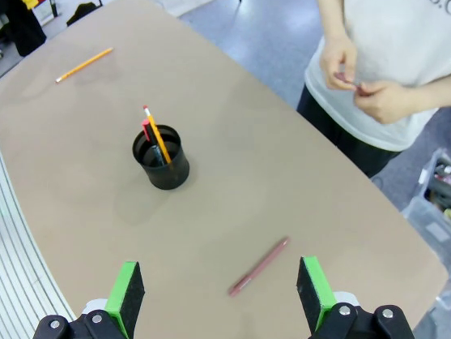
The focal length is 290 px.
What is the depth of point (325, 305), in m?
0.096
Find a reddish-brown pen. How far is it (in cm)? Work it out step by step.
Pixel: (278, 246)
Edge pixels: (230, 295), (288, 238)
Apparent size = √((288 - 230)² + (295 - 238)²) = 81 px
Physical size ≈ 14.0 cm
Distance from the camera = focal length × physical size / apparent size = 290 × 14.0 / 81 = 50.1 cm
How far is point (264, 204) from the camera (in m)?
0.526
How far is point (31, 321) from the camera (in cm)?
58.5
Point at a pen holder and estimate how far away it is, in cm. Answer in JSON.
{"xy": [168, 176], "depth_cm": 49.9}
